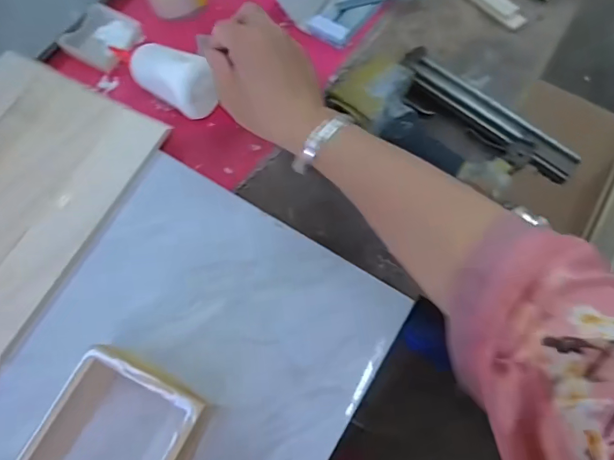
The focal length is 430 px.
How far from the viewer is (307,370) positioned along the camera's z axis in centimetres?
37.5

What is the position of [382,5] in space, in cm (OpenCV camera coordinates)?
(9.5, -28.3, 54.2)

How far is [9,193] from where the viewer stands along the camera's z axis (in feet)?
1.403

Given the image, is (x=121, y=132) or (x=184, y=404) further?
(x=121, y=132)

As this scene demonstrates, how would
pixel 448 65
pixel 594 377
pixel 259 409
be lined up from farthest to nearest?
pixel 448 65, pixel 259 409, pixel 594 377

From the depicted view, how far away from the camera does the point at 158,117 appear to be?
0.490 metres

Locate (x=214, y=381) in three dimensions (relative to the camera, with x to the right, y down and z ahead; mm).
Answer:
(-81, 133, 375)

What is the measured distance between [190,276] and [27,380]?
0.527 feet

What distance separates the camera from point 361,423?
2.948 feet

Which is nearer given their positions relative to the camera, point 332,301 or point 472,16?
point 332,301

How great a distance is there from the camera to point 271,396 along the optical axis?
370mm

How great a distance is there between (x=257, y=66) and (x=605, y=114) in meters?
0.756

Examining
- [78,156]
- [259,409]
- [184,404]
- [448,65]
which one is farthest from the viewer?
[448,65]

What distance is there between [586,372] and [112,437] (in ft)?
1.126

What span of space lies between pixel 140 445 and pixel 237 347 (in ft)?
0.363

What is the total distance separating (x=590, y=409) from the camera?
0.172 meters

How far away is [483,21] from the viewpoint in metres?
0.532

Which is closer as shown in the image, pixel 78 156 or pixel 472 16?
pixel 78 156

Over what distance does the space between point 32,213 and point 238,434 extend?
0.970 ft

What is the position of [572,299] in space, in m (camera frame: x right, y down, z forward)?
(0.139, 0.036, 0.226)

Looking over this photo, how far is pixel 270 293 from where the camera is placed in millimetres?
400

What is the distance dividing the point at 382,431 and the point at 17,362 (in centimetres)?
72.6

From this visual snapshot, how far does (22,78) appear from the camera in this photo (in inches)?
18.68
